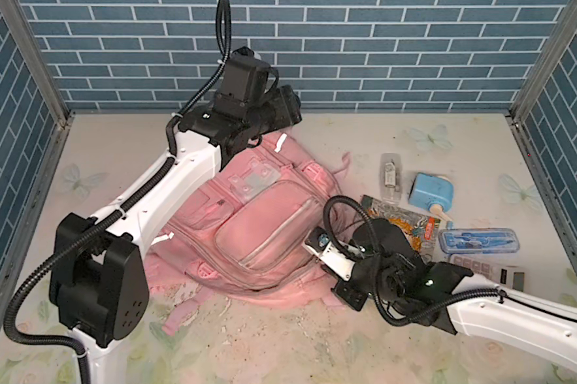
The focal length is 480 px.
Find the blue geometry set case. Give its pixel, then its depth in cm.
(457, 241), 99.1 cm
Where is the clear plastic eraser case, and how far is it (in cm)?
(392, 164), 111.6 cm
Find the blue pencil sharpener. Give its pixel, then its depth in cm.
(427, 190), 102.5 cm
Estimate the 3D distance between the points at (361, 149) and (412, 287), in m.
0.540
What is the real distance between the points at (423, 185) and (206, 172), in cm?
59.3
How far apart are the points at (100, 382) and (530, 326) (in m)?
0.496
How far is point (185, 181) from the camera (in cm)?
58.2
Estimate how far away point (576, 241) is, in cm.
105.9
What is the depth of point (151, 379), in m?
0.827
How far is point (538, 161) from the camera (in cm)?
120.6
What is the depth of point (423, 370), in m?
0.841
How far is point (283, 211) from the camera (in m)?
0.979
